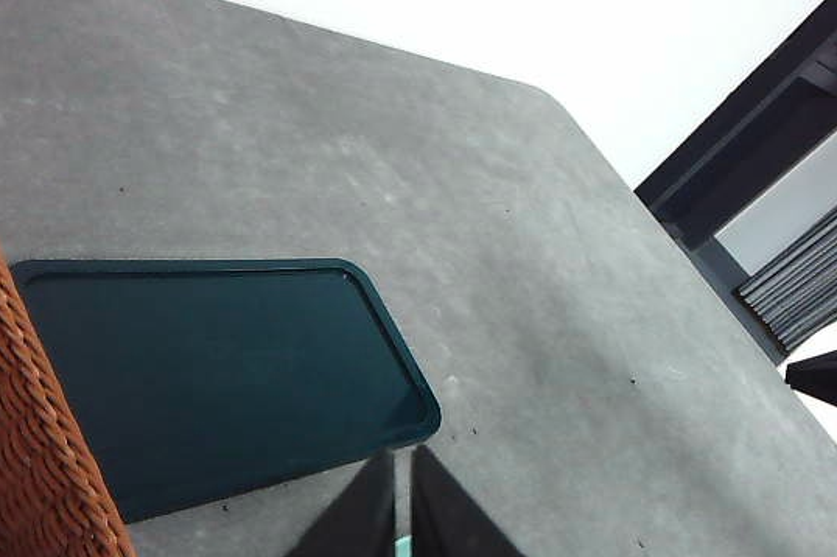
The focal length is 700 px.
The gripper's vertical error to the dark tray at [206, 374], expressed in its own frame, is 120 millimetres down.
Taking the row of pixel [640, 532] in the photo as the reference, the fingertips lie above it.
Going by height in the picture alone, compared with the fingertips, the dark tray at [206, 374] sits higher.
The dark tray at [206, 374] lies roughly 324 millimetres from the fingertips.
